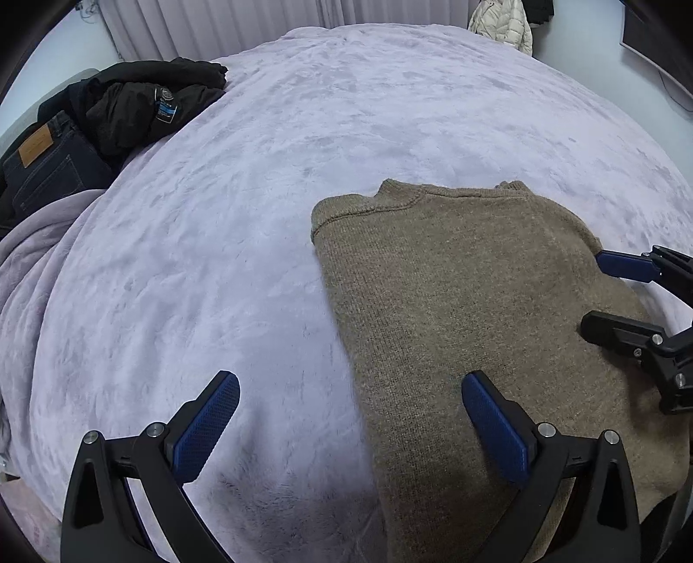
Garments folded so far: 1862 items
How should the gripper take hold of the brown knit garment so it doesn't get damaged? Gently, pinching a fabric edge
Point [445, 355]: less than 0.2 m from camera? yes
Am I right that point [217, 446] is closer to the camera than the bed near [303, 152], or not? yes
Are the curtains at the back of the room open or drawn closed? Drawn closed
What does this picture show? Black gripper jaws with blue pads are working with a brown knit garment on a bed with a pale lilac-grey cover, with dark clothes piled at the far left.
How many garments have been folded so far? 1862 items
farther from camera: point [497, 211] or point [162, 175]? Comparing point [497, 211] with point [162, 175], the object at greater depth is point [162, 175].
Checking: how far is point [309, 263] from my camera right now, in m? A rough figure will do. Point [309, 263] has a depth from the camera of 0.18 m.
